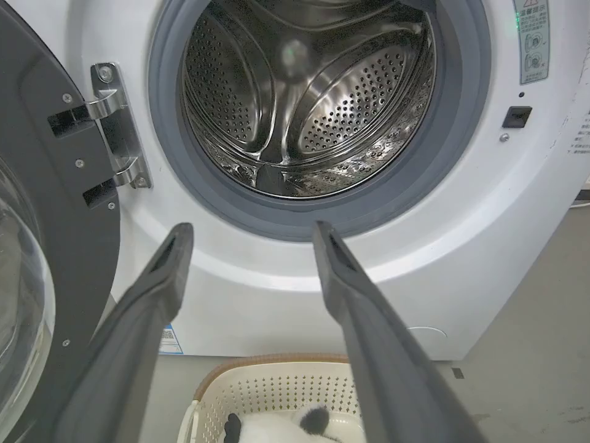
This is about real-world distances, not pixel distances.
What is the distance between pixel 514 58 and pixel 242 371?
49.3 cm

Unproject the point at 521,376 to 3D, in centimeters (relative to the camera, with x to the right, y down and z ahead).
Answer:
(42.0, 28.8, 59.8)

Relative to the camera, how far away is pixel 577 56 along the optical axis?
273mm

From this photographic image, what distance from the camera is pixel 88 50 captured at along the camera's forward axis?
0.254 metres

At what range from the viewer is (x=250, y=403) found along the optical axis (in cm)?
49.4

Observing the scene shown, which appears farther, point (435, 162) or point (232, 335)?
point (232, 335)

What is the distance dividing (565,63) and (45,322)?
0.490 metres

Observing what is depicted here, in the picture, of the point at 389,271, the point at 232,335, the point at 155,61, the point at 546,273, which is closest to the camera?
the point at 155,61

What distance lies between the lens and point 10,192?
208 millimetres

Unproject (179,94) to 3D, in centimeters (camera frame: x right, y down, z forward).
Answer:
(-12.2, -13.4, 29.9)

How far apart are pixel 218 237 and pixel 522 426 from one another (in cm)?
59.5

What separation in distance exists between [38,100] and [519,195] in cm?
47.4

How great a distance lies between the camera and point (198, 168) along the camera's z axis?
1.132 ft

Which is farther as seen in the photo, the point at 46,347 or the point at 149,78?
the point at 149,78

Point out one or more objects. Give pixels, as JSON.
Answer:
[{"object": "drum", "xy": [305, 98]}]

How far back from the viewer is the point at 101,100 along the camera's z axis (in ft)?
0.849

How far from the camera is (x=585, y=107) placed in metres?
0.294

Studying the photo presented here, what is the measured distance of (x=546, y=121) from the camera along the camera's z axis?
0.317 m
